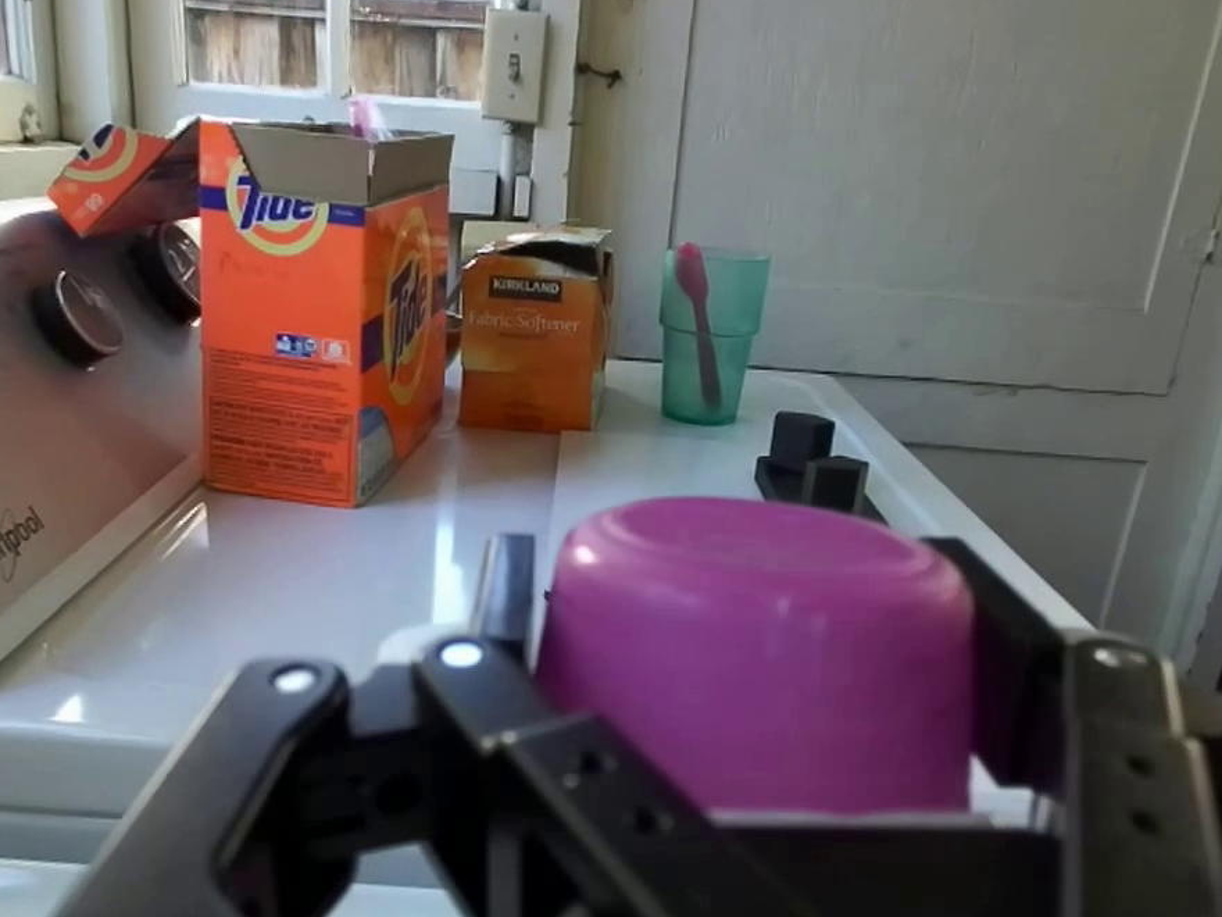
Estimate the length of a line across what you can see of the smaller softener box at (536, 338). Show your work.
True span ≈ 15.4 cm
Opposite edges: (536, 231), (536, 431)
Apparent span = 431 - 231 = 200 px
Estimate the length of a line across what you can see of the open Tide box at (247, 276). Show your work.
True span ≈ 21.6 cm
Opposite edges: (241, 492), (252, 124)
Apparent span = sqrt((252 - 241)^2 + (492 - 124)^2) = 368 px
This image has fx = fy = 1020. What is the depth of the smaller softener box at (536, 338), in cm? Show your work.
Depth = focal length * true span / apparent span = 1020 * 15.4 / 200 = 78.5 cm
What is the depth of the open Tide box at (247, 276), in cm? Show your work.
Depth = focal length * true span / apparent span = 1020 * 21.6 / 368 = 59.9 cm
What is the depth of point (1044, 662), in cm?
12.4
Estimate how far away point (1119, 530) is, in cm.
132.9
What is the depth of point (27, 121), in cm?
105.9
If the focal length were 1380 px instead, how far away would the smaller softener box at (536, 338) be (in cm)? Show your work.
Depth = focal length * true span / apparent span = 1380 * 15.4 / 200 = 106.3 cm
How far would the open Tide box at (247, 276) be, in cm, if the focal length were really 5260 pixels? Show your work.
Depth = focal length * true span / apparent span = 5260 * 21.6 / 368 = 308.7 cm
